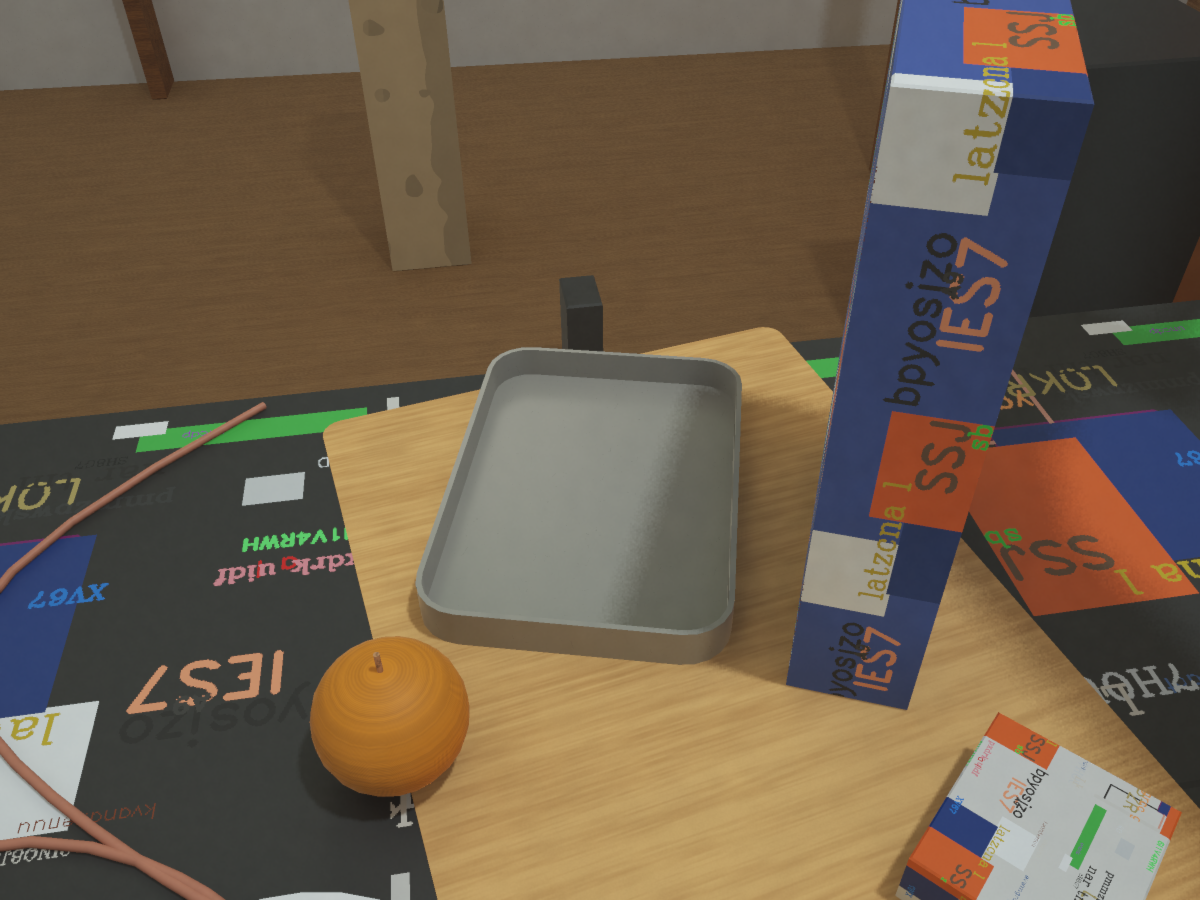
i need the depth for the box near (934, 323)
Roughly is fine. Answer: 334 mm.
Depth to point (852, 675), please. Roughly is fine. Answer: 454 mm.
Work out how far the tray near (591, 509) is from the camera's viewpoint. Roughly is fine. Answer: 555 mm.
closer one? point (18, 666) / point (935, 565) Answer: Point (935, 565).
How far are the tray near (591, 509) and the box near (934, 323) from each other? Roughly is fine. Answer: 259 mm.
